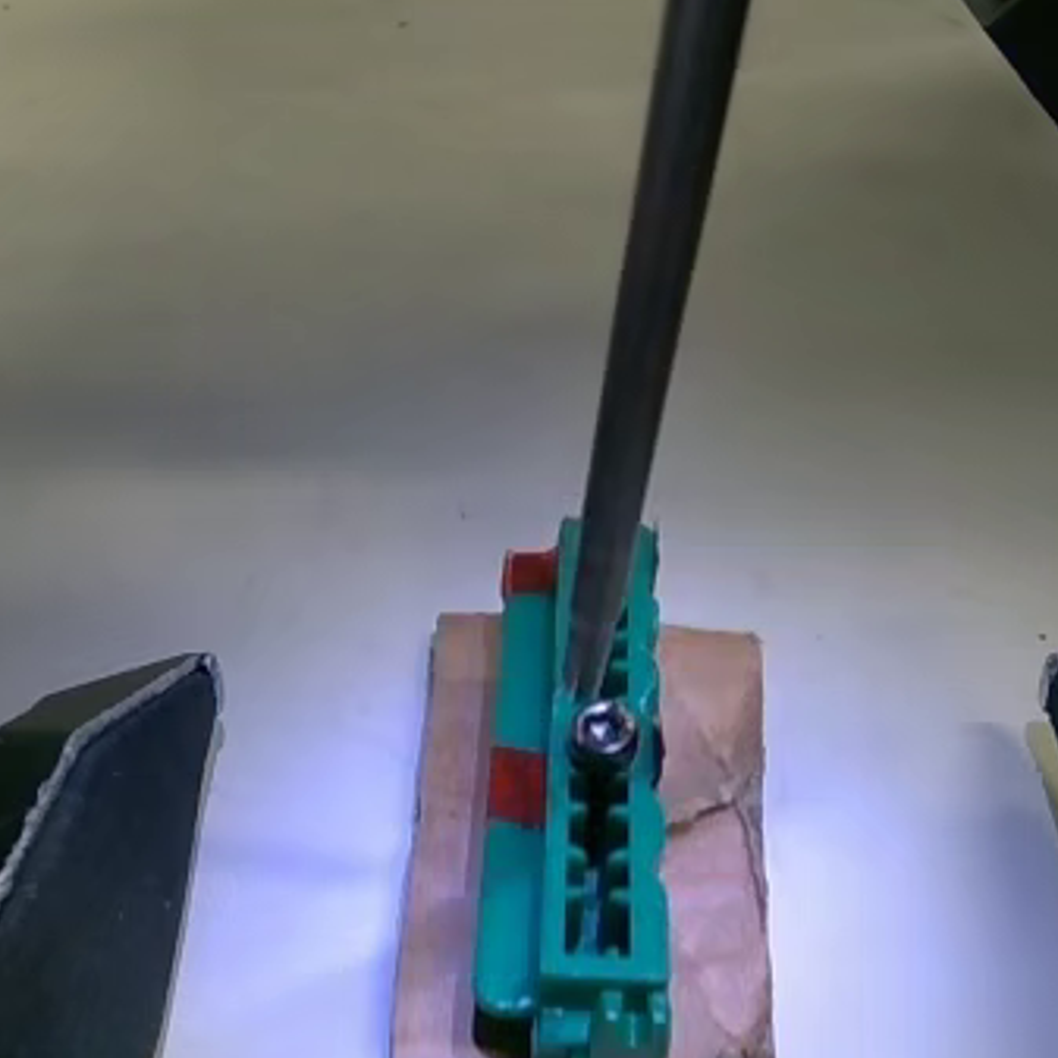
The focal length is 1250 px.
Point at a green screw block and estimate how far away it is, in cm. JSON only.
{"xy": [572, 974], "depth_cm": 7.7}
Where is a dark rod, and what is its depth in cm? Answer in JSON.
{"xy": [698, 64], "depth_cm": 5.5}
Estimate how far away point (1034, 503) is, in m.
0.139
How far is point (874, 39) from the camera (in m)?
0.236
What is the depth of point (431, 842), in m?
0.099
